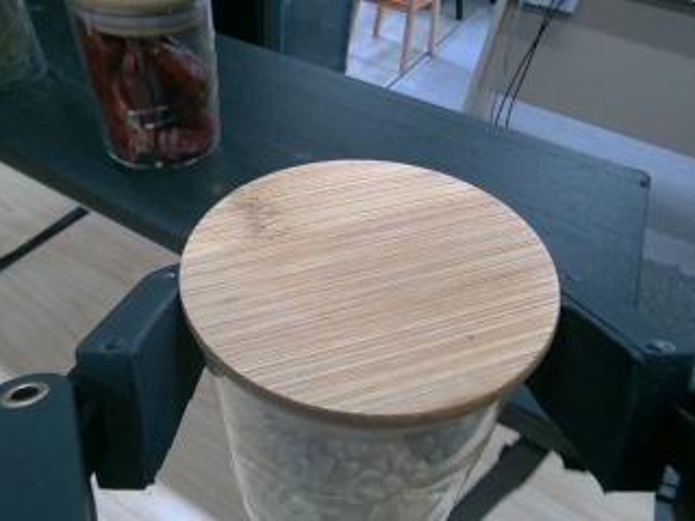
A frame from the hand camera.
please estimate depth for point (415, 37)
Maybe 102.9 inches.
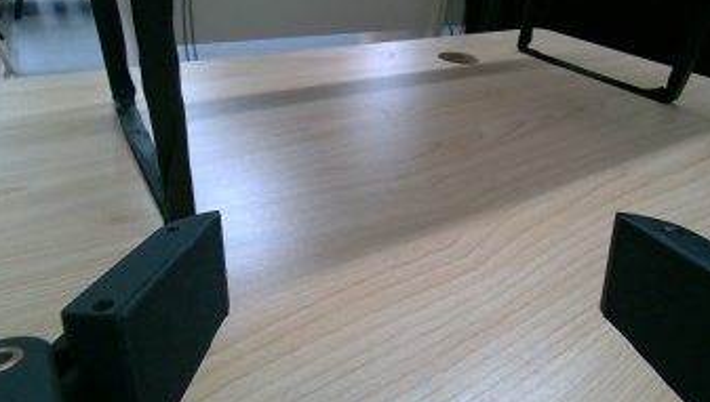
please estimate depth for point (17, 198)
Maybe 10.5 inches.
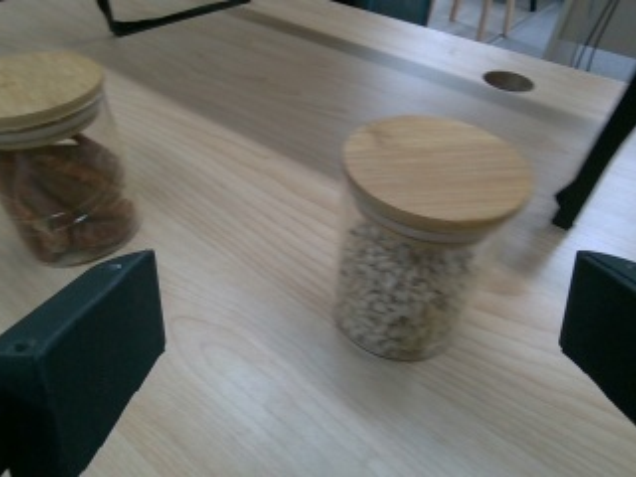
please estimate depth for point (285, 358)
Maybe 7.8 inches.
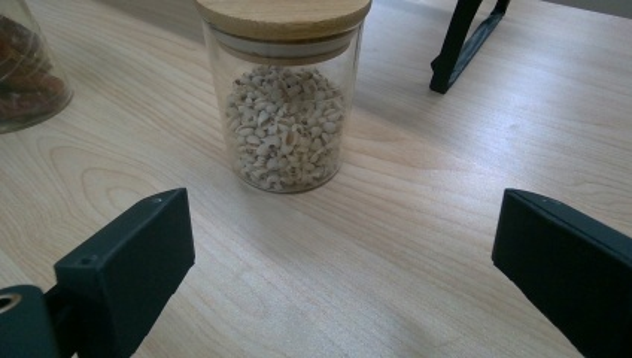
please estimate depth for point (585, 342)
Maybe 2.7 inches.
